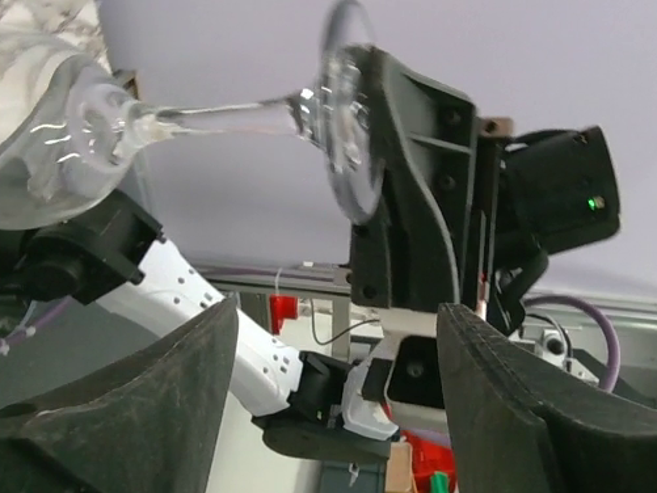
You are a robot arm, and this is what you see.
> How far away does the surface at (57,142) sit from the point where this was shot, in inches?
7.0
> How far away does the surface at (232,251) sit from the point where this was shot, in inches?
31.7
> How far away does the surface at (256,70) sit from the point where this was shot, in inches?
24.8
